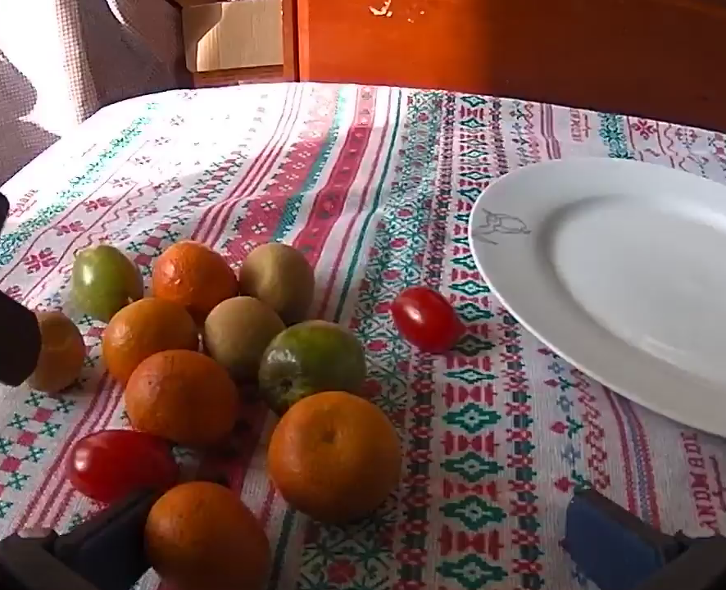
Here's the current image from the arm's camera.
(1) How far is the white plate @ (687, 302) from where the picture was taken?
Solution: roughly 22.5 centimeters
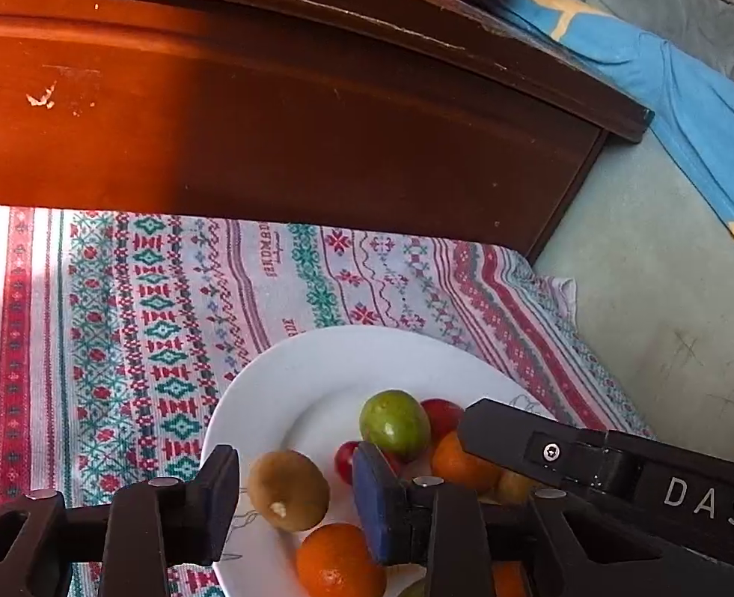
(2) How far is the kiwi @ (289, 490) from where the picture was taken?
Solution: roughly 18.3 centimeters
